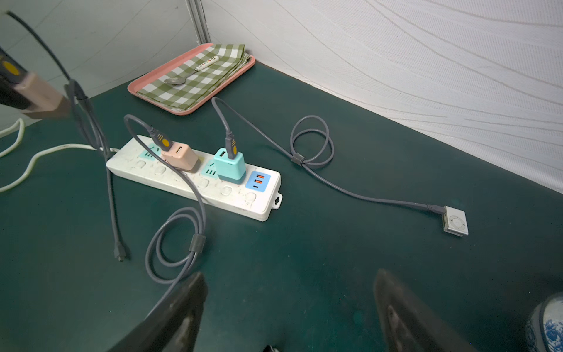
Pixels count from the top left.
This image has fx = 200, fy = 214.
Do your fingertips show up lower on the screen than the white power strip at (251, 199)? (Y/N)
Y
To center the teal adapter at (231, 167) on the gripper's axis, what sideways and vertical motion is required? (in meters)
0.090 m to the left, then 0.042 m down
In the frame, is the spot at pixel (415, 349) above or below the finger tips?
below
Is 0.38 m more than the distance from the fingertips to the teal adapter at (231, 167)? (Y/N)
Y
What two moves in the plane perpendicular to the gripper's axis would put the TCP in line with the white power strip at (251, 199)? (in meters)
0.062 m to the left, then 0.090 m down
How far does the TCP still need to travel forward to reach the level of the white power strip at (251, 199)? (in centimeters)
20.0 cm
